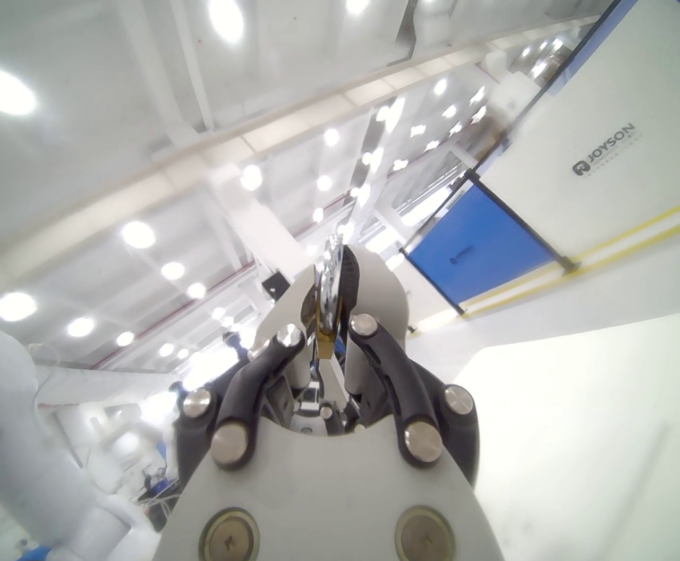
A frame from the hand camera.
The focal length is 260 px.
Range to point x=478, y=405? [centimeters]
Roughly 48.0 cm from the viewpoint.
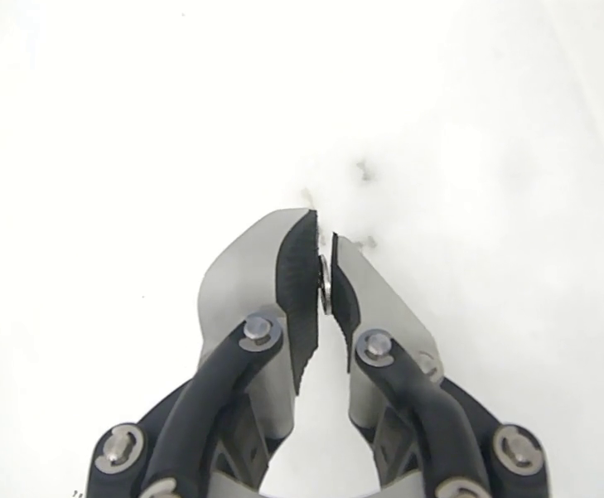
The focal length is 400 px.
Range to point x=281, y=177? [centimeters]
Roughly 16.4 cm from the viewpoint.
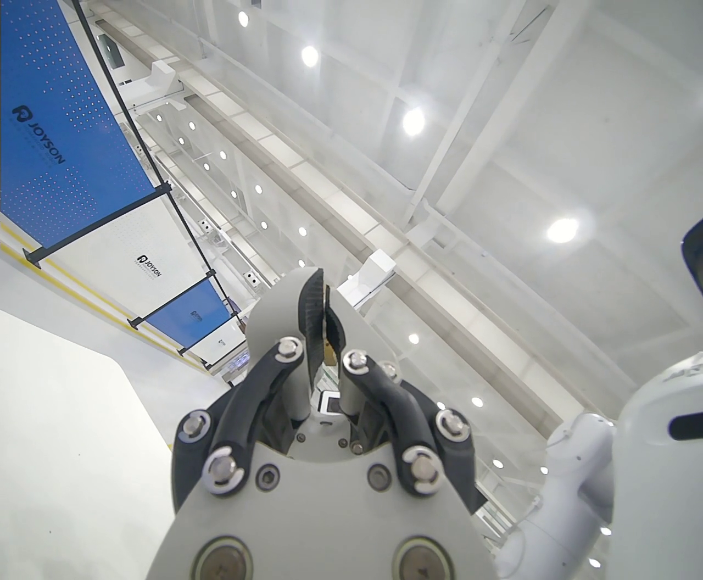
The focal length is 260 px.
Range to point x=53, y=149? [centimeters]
Roughly 130.4 cm from the viewpoint.
